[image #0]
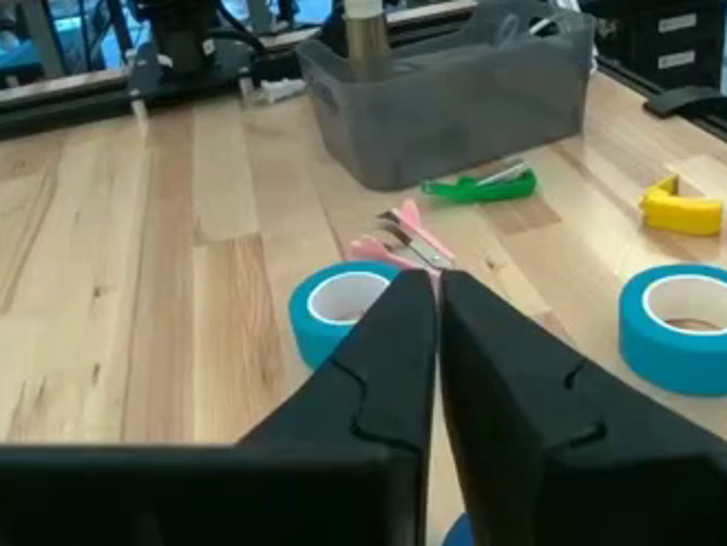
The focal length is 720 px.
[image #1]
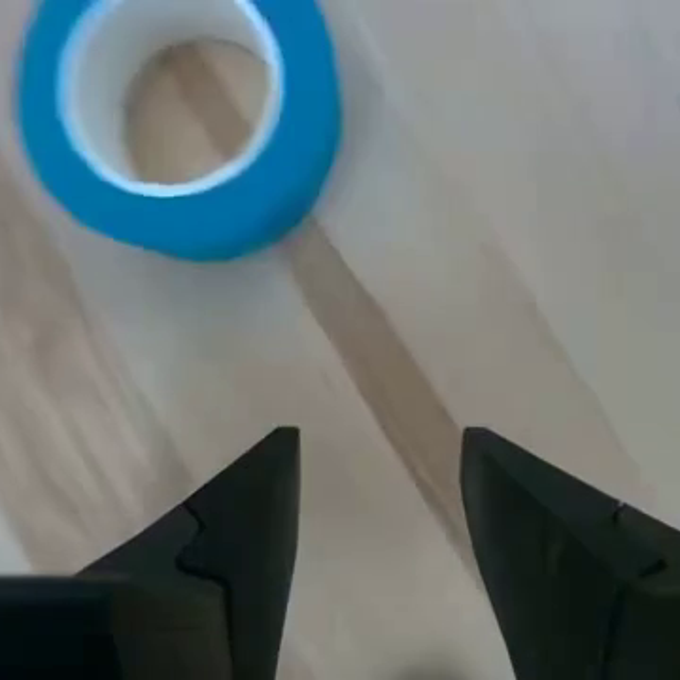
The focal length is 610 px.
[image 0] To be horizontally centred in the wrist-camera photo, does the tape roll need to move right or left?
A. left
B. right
A
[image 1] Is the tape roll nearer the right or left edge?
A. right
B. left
B
